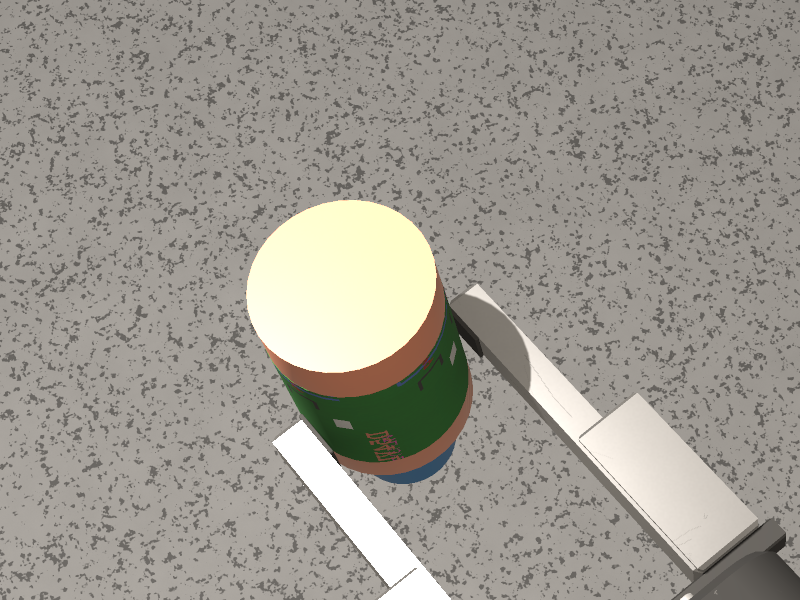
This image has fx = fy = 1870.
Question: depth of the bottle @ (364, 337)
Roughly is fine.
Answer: around 45 centimeters

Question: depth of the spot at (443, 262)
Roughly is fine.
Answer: around 161 centimeters

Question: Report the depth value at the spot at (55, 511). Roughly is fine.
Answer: around 151 centimeters

